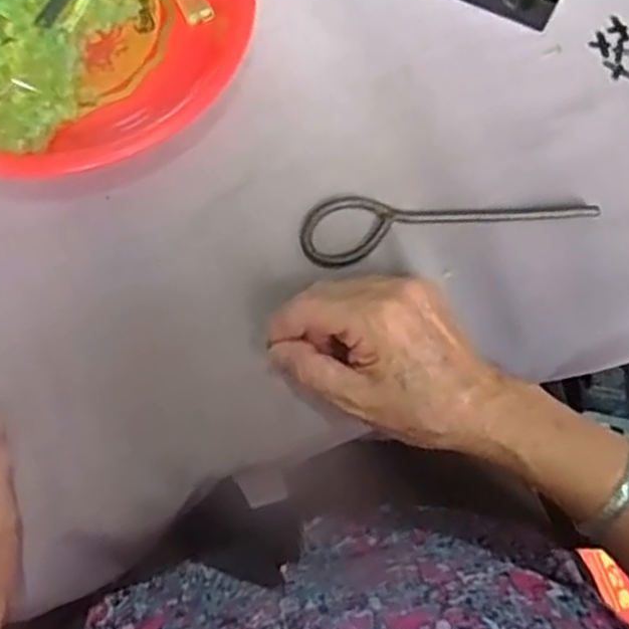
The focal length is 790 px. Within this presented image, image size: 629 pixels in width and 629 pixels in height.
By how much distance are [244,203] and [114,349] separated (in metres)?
0.115

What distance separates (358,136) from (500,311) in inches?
5.61

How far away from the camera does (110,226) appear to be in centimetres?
46.4

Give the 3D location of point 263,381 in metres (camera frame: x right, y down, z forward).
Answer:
(-0.028, 0.036, 0.436)

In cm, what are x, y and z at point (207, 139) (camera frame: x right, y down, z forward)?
(-6.7, -10.9, 48.3)

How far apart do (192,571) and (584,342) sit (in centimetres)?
27.6

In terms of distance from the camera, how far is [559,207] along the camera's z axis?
19.24 inches

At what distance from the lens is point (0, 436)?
0.412 m

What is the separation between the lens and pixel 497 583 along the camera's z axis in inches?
17.78

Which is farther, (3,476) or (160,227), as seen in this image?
(160,227)

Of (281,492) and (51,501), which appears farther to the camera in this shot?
(281,492)

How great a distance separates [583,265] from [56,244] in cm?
31.3

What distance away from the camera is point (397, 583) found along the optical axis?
0.433 meters

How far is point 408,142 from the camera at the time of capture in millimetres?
505

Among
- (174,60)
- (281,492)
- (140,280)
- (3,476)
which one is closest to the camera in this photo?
(3,476)

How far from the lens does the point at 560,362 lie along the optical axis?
464mm

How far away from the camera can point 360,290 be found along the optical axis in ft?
1.345

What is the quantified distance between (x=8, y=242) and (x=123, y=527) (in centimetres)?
18.1

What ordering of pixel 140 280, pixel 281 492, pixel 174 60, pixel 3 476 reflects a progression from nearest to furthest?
pixel 3 476, pixel 140 280, pixel 174 60, pixel 281 492

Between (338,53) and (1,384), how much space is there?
300mm

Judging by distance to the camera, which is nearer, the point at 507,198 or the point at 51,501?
the point at 51,501

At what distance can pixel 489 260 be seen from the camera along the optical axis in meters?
0.471

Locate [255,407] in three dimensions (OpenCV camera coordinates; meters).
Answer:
(-0.033, 0.051, 0.434)
